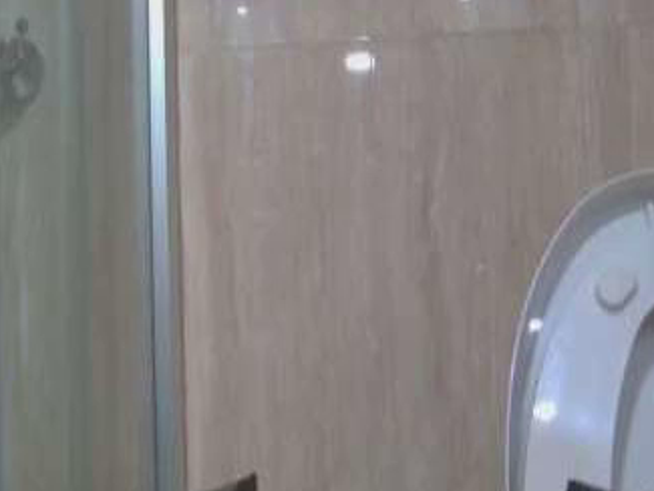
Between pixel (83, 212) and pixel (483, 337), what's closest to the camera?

pixel (83, 212)

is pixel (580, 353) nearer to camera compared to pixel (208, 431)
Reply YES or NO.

YES

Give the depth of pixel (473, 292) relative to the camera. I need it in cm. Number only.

89.8

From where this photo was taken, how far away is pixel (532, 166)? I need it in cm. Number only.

91.4

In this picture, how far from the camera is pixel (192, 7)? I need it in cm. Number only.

99.5

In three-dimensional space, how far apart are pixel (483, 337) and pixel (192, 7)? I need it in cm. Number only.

55.4

